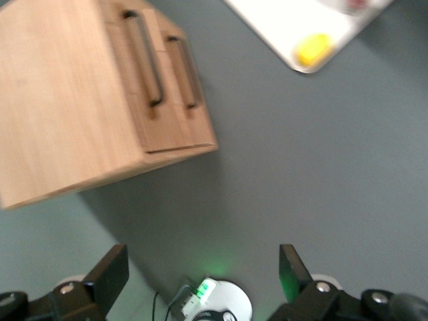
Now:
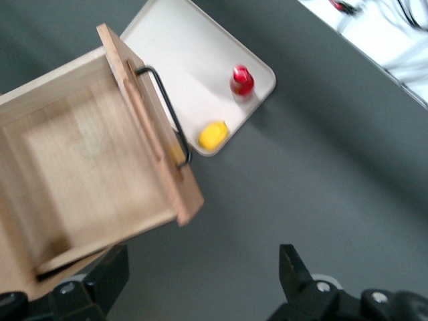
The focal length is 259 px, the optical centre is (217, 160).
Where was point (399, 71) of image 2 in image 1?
out of view
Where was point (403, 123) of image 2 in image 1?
out of view
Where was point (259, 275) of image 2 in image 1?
[342, 210]
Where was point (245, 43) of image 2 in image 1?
out of view
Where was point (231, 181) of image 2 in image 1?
[327, 105]
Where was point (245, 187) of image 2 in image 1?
[343, 113]
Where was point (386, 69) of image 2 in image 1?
out of view
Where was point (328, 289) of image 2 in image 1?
on the gripper
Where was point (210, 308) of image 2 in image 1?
[283, 236]
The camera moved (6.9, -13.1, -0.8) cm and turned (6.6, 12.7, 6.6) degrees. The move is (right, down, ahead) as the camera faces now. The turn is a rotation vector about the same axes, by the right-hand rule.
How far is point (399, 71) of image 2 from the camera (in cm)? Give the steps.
In image 1: out of view, so can't triangulate
Depth ≈ 60.2 cm
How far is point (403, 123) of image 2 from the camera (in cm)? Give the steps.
In image 1: out of view, so can't triangulate
Depth ≈ 60.7 cm
